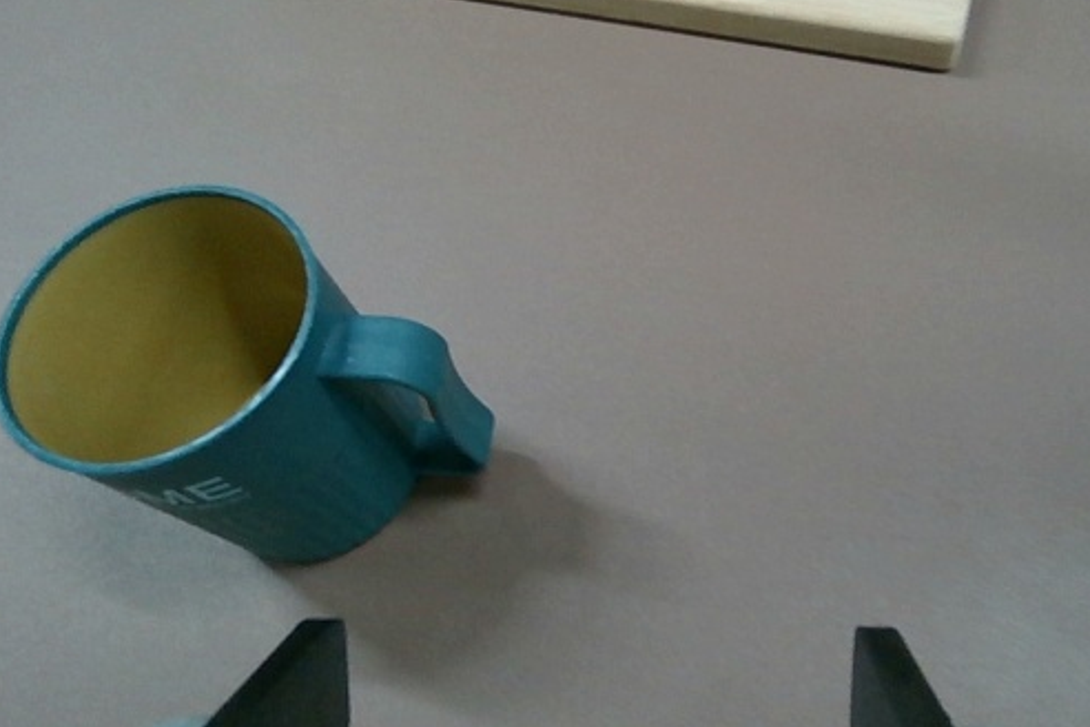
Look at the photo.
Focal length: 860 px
If the robot grabbed at the view's centre and missed the cup, which way should the next attempt move, left or right?
left

Sliding the camera sideways to get the cup out of the shot quickest, which way should it move, left or right?
right

